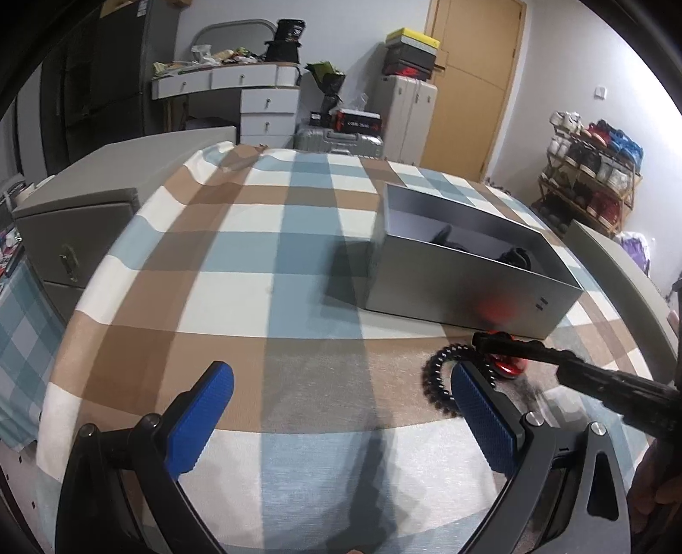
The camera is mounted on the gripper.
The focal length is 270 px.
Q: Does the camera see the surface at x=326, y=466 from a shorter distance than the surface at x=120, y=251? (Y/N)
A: Y.
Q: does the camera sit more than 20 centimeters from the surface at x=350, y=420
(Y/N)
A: N.
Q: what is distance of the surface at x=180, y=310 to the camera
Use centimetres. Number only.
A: 16.5
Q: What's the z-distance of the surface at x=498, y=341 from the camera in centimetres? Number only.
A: 15.5
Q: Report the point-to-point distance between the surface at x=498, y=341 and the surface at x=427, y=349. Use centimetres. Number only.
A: 5.2
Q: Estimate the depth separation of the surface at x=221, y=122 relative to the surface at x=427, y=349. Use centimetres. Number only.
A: 134.1
